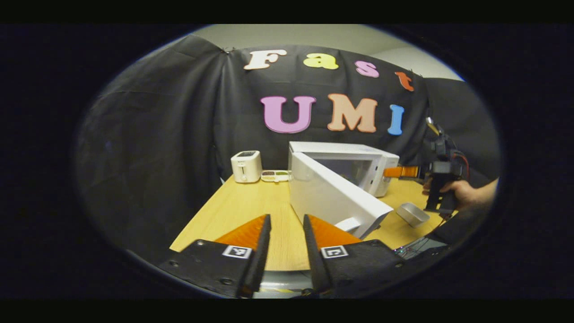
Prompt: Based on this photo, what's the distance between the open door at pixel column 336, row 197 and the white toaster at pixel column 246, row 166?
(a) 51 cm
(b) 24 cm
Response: a

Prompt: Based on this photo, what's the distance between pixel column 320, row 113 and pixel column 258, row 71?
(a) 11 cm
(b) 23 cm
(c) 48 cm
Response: c

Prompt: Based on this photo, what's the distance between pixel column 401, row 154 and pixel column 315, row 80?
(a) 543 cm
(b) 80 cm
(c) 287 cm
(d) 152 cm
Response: b

